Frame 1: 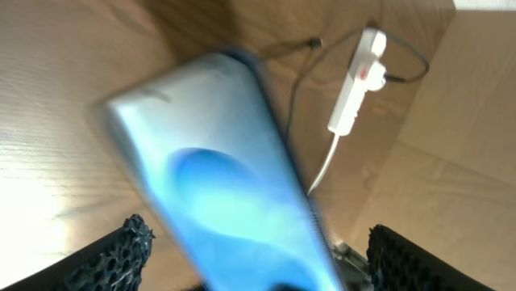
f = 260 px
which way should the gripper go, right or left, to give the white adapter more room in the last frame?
left
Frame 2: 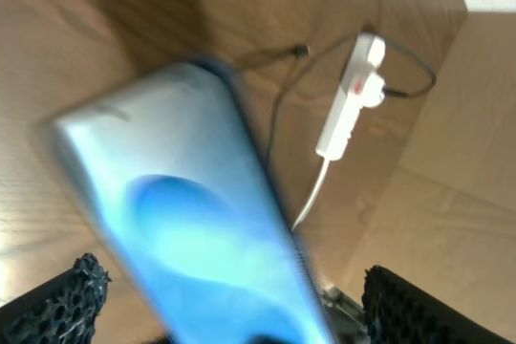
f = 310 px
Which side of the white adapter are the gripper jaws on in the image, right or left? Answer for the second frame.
left
